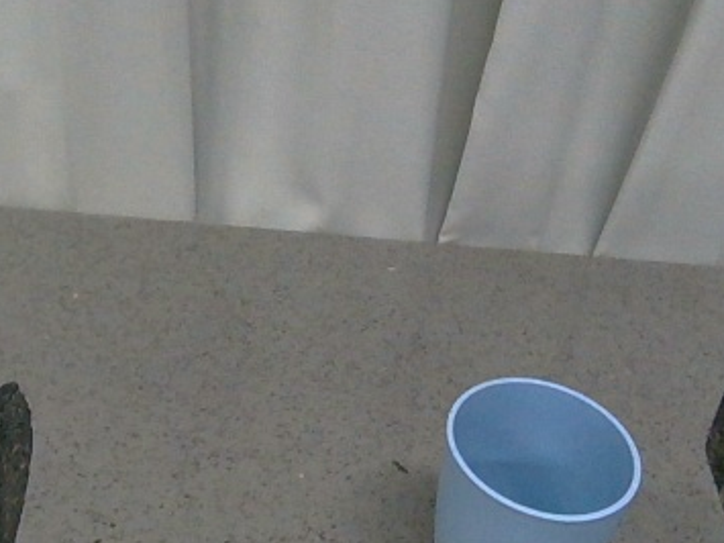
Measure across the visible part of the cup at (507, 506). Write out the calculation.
Physical span ≈ 7.4 cm
Edge pixels: (437, 497), (616, 522)
Span in the image = √((616 − 437)² + (522 − 497)²) = 181 px
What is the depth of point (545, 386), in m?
0.367
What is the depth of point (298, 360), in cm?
52.6
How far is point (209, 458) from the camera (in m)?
0.453
